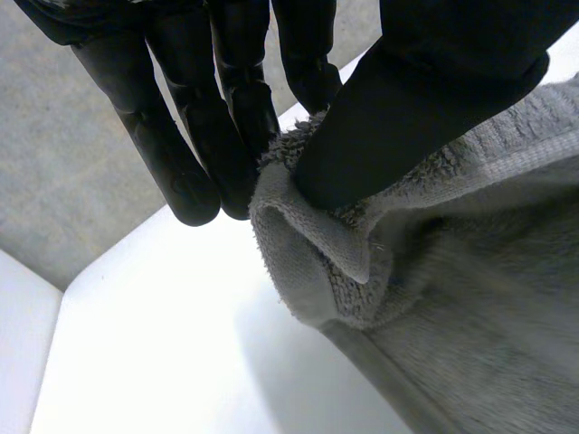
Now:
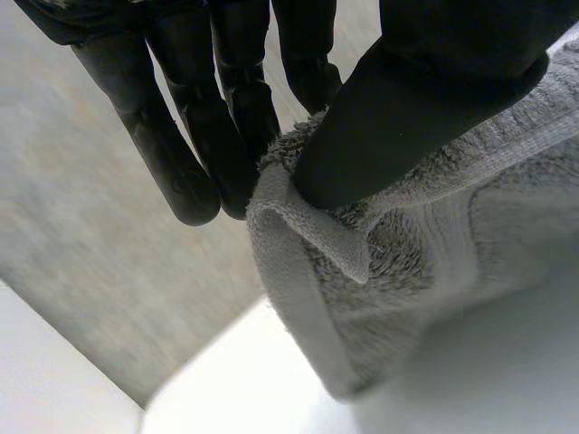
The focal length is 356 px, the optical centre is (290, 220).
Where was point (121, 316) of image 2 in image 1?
[25, 196]
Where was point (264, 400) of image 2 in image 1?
[184, 282]
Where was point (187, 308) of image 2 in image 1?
[106, 191]
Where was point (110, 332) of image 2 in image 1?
[14, 212]
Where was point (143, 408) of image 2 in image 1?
[62, 291]
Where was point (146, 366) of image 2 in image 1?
[62, 250]
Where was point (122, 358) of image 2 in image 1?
[32, 241]
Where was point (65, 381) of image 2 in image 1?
out of view
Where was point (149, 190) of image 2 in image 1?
[44, 41]
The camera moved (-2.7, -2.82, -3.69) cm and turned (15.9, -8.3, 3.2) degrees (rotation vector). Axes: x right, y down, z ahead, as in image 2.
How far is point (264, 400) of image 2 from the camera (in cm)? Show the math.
In image 1: (184, 282)
Lens distortion: small
With the camera's turn undone = (184, 282) rotated by (-15.9, 8.3, -3.2) degrees = (238, 393)
Shift in x = 238 - 264 = -26 px
Pixels from centre = 238 - 290 = -52 px
Depth = (focal length × move right - pixels from centre × move ahead) / shift = (356 × (-2.7) - (-52) × (-3.69)) / (-26) = (-961.2 - 191.88) / (-26) = -1153.08 / (-26) = 44.3 cm
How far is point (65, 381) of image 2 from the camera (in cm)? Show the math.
In image 1: out of view, so can't triangulate
Depth ≈ 50.0 cm
